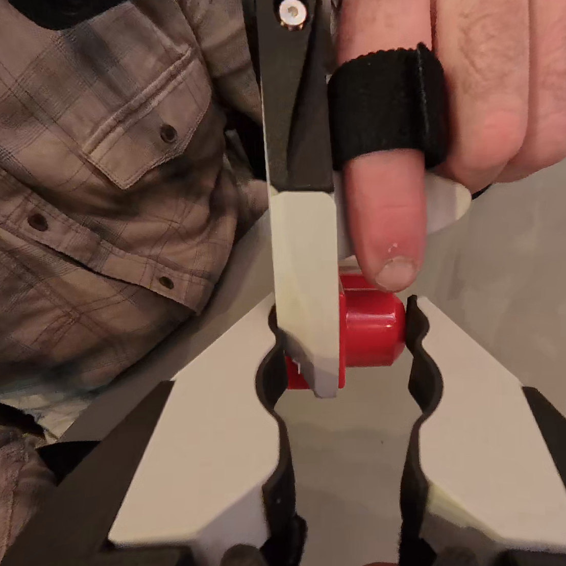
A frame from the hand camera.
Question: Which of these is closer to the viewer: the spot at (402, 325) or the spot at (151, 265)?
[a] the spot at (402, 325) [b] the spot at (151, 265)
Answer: [a] the spot at (402, 325)

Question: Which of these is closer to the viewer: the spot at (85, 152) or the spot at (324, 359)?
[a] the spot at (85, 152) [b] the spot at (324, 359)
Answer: [b] the spot at (324, 359)

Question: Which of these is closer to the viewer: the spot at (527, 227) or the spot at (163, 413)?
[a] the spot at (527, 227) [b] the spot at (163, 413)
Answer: [b] the spot at (163, 413)

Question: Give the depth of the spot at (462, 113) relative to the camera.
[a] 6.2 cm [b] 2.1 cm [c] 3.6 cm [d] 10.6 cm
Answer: [d] 10.6 cm

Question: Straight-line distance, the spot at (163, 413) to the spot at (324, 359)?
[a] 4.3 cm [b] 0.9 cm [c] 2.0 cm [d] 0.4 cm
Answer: [a] 4.3 cm

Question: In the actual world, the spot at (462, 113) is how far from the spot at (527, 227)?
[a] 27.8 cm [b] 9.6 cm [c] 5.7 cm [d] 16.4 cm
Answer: [a] 27.8 cm

